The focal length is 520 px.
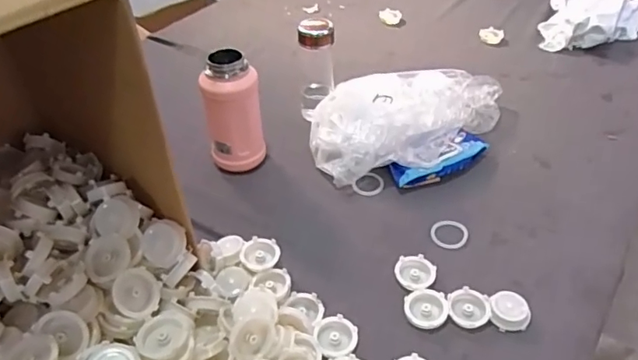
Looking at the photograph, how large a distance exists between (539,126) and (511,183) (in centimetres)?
19.6

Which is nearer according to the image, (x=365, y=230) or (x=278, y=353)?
(x=278, y=353)

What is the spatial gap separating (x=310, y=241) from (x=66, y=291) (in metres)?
0.362

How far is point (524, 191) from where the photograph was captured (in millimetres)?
917

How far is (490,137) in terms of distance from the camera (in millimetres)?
1031

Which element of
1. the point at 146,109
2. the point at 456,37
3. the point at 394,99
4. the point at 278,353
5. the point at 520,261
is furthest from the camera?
the point at 456,37

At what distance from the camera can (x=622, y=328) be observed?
1.366 meters

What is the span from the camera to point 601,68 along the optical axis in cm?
125.0

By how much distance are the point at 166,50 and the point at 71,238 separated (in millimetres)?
806

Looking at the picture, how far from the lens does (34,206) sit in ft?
2.171

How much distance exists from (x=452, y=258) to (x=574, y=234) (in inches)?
8.41

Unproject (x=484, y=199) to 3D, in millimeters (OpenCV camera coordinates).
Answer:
(287, 34, 902)

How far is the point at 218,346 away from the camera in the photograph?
0.640 m

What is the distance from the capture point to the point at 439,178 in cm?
93.2

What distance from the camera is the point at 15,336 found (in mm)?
562

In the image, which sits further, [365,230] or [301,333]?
[365,230]

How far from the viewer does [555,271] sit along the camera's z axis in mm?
784

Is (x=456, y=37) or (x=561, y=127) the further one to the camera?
(x=456, y=37)

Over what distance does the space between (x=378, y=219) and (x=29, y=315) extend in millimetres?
517

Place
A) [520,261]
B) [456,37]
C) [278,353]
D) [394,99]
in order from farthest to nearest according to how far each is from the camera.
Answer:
[456,37]
[394,99]
[520,261]
[278,353]

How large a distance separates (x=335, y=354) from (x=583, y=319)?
0.348 metres

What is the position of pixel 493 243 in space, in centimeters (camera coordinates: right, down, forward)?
(27.8, 10.1, 82.7)

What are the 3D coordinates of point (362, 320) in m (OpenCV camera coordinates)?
(0.060, 0.195, 0.721)
